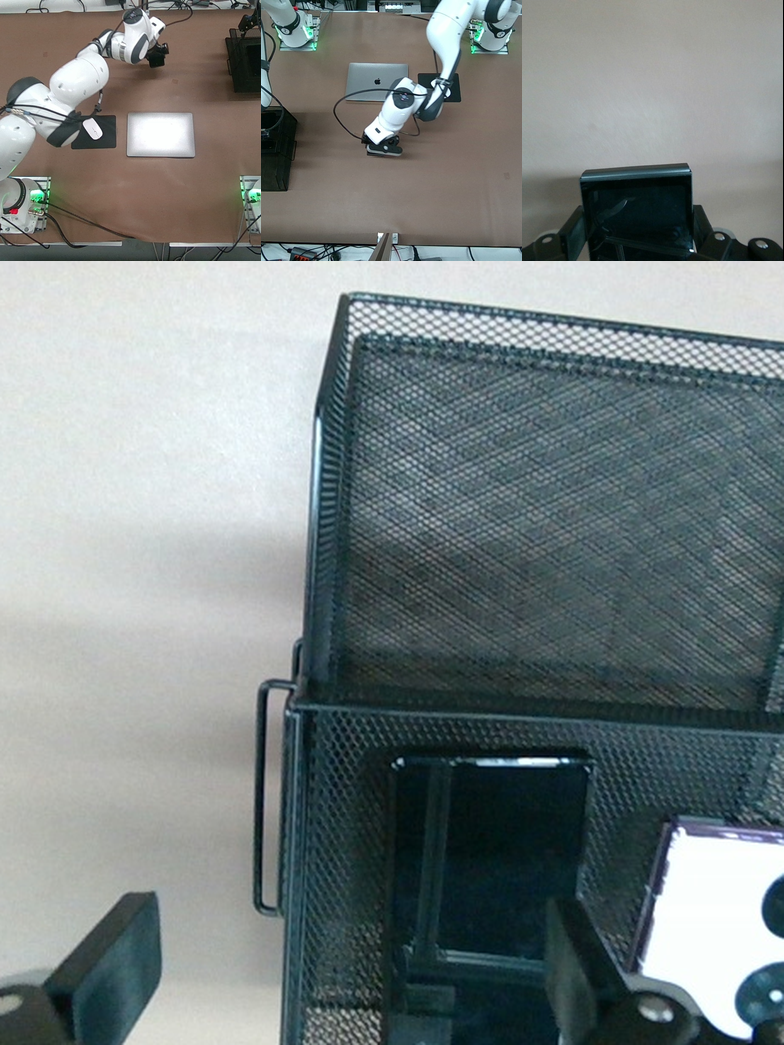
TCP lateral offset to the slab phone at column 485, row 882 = 4.1 centimetres right
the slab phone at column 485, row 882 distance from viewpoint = 23.3 centimetres
